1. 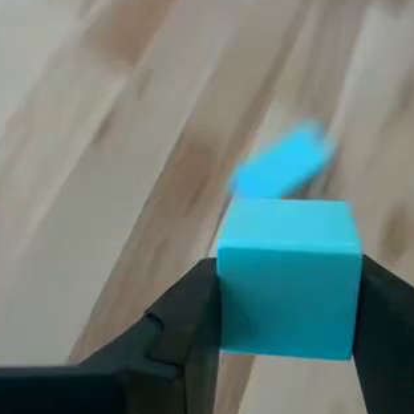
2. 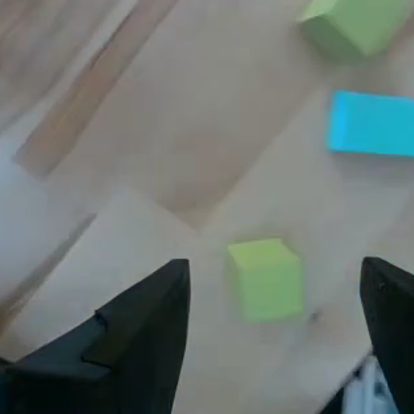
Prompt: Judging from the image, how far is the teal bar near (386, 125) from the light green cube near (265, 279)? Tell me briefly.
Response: Estimated: 9.7 cm.

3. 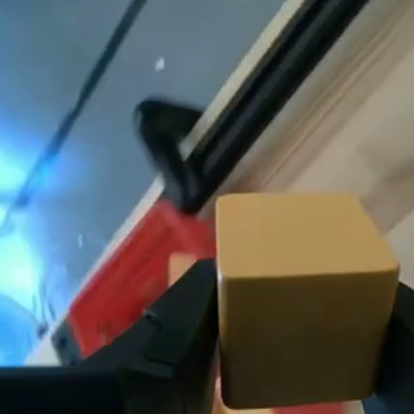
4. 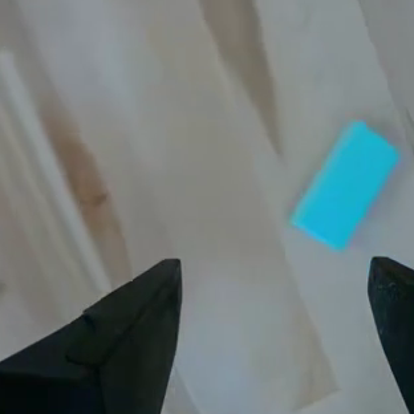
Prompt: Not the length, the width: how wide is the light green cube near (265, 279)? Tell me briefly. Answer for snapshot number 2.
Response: Looks like 3.3 cm.

